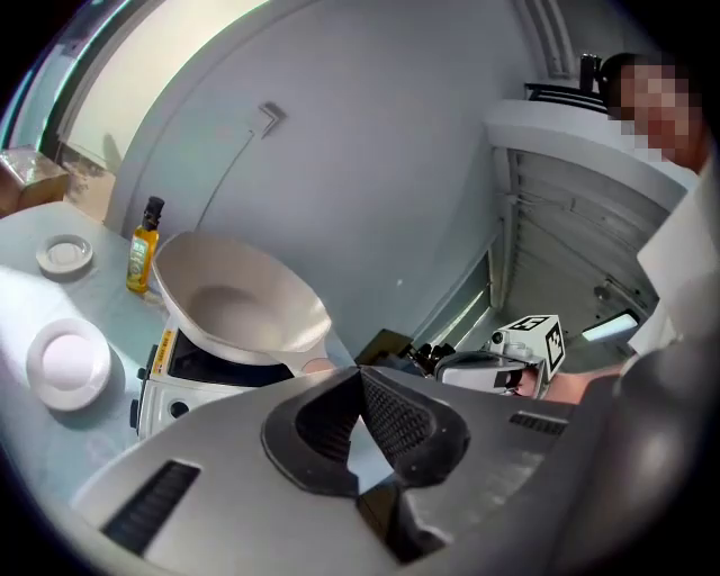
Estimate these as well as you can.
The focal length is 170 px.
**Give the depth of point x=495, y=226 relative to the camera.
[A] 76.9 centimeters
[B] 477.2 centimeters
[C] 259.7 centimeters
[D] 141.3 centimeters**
D

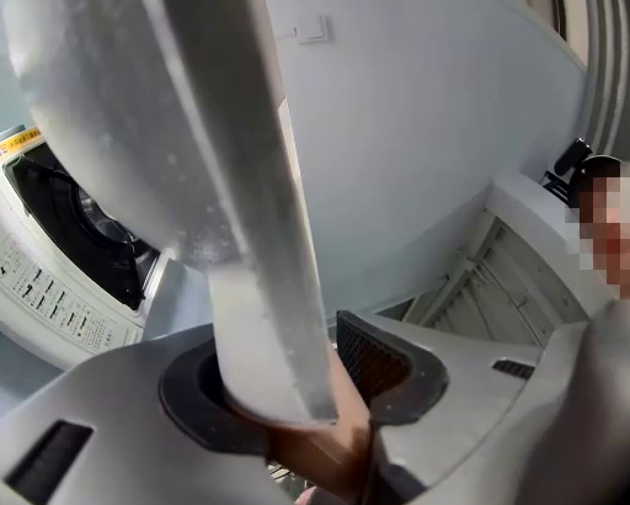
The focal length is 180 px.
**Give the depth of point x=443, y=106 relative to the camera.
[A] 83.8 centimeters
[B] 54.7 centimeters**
B

